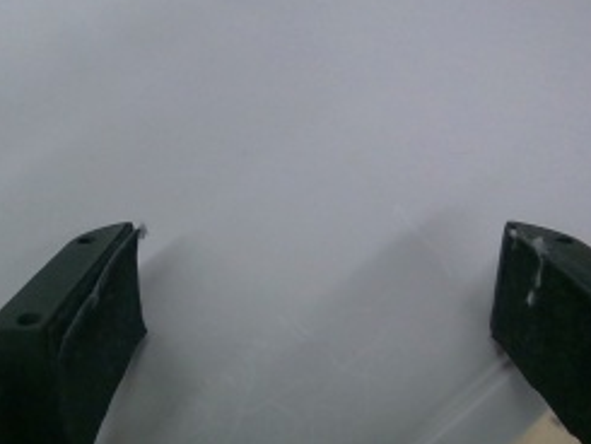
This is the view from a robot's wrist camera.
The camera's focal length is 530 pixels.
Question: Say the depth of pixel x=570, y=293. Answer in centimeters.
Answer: 7.7

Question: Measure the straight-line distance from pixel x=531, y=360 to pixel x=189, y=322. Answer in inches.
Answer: 2.4

